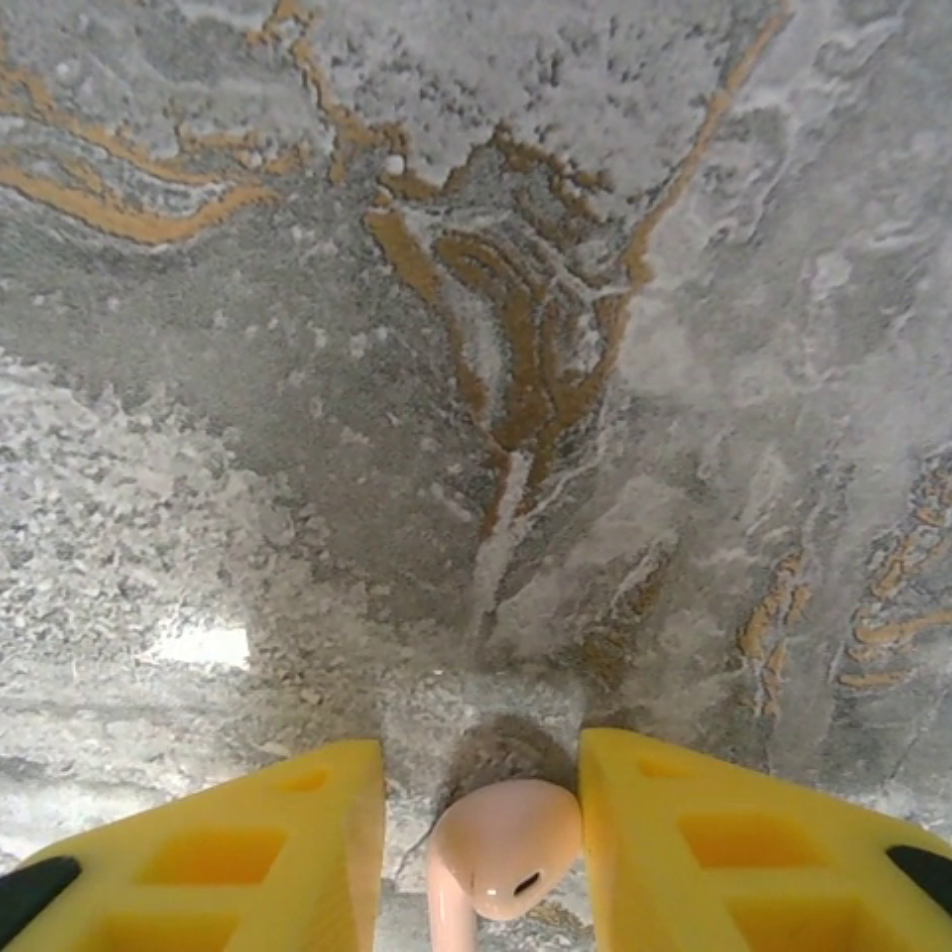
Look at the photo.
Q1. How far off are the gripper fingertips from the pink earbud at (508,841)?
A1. It's 0.9cm.

